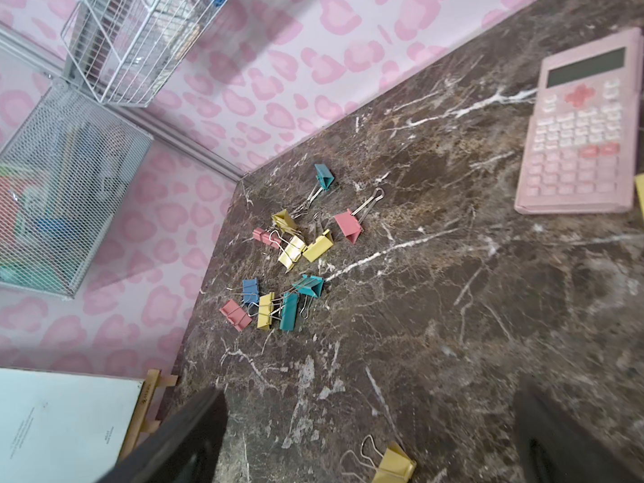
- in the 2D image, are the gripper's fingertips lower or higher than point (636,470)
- The gripper's fingertips are higher in the 2D image.
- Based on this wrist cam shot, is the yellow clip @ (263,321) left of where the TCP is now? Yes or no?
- Yes.
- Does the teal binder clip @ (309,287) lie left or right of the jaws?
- It's left for the teal binder clip @ (309,287).
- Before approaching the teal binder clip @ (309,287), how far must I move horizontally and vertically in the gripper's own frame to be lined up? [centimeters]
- Move the gripper 8.2 cm left and 17.3 cm down.
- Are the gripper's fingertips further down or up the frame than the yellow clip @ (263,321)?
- In the frame, the gripper's fingertips appear further down.
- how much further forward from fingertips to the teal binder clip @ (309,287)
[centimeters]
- Around 29.2 cm forward.
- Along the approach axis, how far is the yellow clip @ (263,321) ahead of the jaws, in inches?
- Around 11.9 in to go.
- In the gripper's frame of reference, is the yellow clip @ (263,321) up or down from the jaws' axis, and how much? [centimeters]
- In the end effector's frame, the vertical correction needed to align with the yellow clip @ (263,321) is 24.3 cm down.
